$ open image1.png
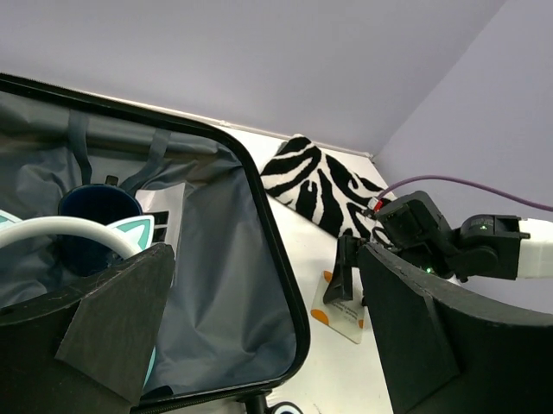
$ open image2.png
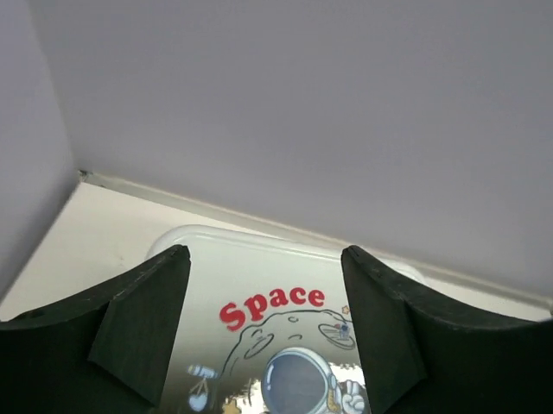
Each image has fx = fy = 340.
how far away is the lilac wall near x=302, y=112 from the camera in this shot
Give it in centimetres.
roughly 51.2 centimetres
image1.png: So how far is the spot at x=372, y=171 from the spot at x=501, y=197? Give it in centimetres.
roughly 35.2 centimetres
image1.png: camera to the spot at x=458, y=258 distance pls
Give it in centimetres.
roughly 42.6 centimetres
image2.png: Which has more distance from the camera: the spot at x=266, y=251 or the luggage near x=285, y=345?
the spot at x=266, y=251
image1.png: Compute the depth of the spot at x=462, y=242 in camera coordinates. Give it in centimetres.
roughly 42.5 centimetres
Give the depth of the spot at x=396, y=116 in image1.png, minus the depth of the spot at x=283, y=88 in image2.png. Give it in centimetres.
54.2 centimetres
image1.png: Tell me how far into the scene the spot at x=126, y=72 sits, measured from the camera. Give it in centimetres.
roughly 67.9 centimetres
